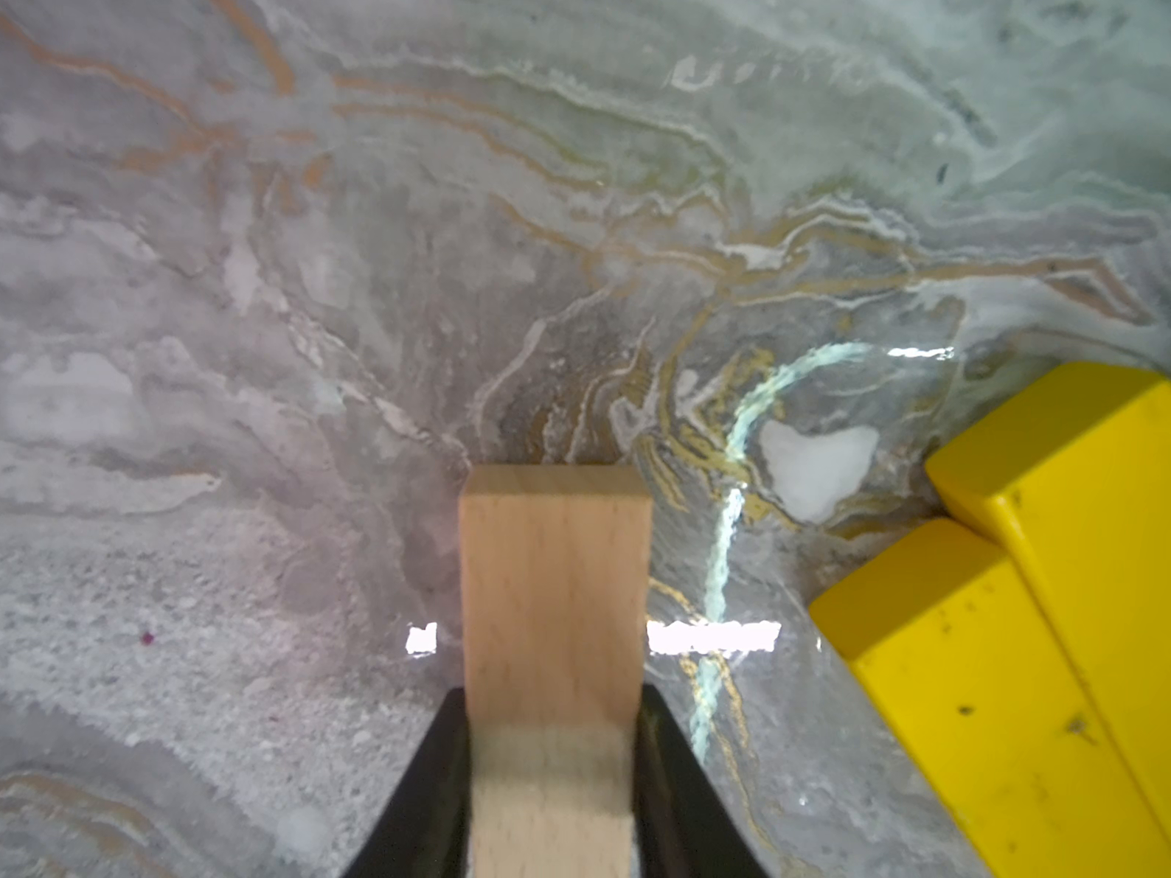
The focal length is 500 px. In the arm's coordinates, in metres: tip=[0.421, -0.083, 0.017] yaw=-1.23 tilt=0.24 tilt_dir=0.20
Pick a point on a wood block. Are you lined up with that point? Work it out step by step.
Wood block: at (556, 525)
Spot straight below the gripper: (553, 708)
Offset right in the image ≈ 0.000 m
Offset up in the image ≈ 0.040 m
Image right, in the arm's axes = (cos(yaw), sin(yaw)) = (cos(-1.23), sin(-1.23)) = (0.334, -0.942)
Image up, in the arm's axes = (-sin(yaw), cos(yaw)) = (0.942, 0.334)
Move = offset right × image right + offset up × image up = 0.000 × (0.334, -0.942) + 0.040 × (0.942, 0.334) = (0.038, 0.013) m
Goal = tip + move = (0.421, -0.083) + (0.038, 0.013) = (0.459, -0.070) m
Distance to move = √(0.038² + 0.013²) = 0.040 m
Lined up (within 0.02 m)? 0.040 ≥ 0.02, so no
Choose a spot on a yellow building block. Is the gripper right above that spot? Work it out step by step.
Yellow building block: at (935, 624)
Spot straight below the gripper: (553, 708)
Offset right in the image ≈ 0.062 m
Offset up in the image ≈ 0.023 m
Image right, in the arm's axes = (cos(yaw), sin(yaw)) = (cos(-1.23), sin(-1.23)) = (0.334, -0.942)
Image up, in the arm's axes = (-sin(yaw), cos(yaw)) = (0.942, 0.334)
Move = offset right × image right + offset up × image up = 0.062 × (0.334, -0.942) + 0.023 × (0.942, 0.334) = (0.042, -0.051) m
Goal = tip + move = (0.421, -0.083) + (0.042, -0.051) = (0.463, -0.134) m
Distance to move = √(0.042² + (-0.051)²) = 0.066 m
Lined up (within 0.02 m)? 0.066 ≥ 0.02, so no
